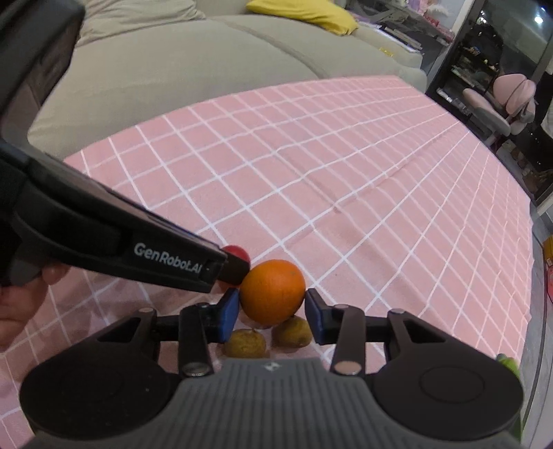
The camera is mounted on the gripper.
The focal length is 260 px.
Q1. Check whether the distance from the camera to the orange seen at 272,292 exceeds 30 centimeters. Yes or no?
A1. no

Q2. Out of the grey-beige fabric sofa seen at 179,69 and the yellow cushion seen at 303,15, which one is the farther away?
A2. yellow cushion

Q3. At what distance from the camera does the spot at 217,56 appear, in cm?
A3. 44.1

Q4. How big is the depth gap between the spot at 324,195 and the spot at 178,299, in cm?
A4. 8.9

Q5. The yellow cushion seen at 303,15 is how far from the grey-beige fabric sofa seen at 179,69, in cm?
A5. 77.1

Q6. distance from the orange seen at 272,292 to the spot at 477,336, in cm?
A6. 26.1

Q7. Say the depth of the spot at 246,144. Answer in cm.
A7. 28.8

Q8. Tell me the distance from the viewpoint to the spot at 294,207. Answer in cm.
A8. 24.8

